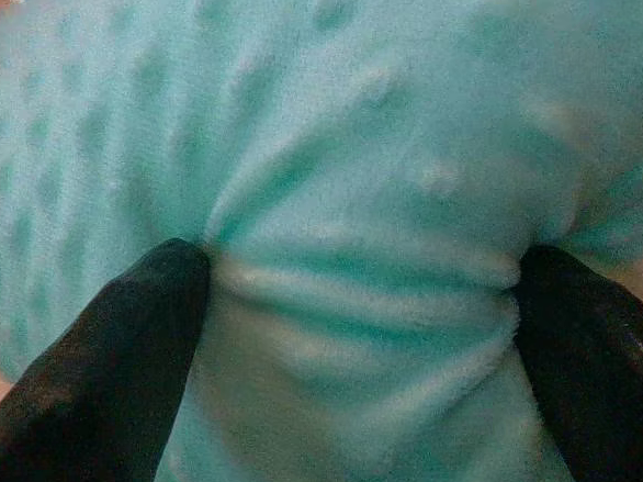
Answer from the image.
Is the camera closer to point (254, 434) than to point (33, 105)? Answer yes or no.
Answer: Yes
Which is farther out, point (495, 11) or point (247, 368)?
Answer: Point (247, 368)
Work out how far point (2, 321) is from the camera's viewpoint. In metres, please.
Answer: 0.126 m
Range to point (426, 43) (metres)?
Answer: 0.070 m
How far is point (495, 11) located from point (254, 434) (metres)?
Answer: 0.089 m
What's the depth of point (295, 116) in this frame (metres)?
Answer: 0.079 m
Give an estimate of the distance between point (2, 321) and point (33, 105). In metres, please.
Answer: 0.060 m
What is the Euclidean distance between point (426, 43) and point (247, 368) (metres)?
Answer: 0.070 m
